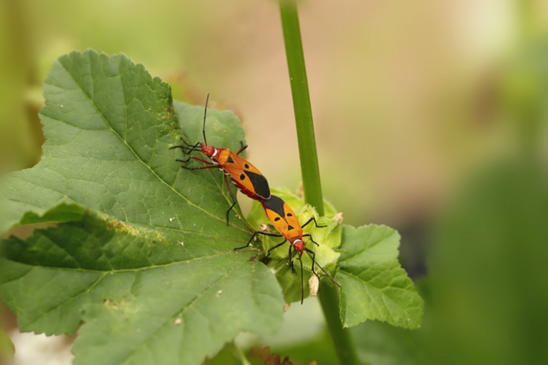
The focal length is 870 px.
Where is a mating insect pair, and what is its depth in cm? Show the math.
Location: (255, 192)
Endpoints: (181, 138), (339, 286)
Apparent span = √((339 − 181)² + (286 − 138)²) = 216 px
True span ≈ 3.4 cm
Distance from the camera = focal length × true span ÷ apparent span = 870 × 3.4 ÷ 216 = 13.7 cm
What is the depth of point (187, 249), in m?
0.127
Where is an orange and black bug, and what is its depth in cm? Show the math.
Location: (228, 166)
Endpoints: (181, 137), (269, 198)
Apparent span = √((269 − 181)² + (198 − 137)²) = 107 px
True span ≈ 1.7 cm
Distance from the camera = focal length × true span ÷ apparent span = 870 × 1.7 ÷ 107 = 13.8 cm
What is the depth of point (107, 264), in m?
0.123
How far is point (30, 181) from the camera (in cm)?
12.6
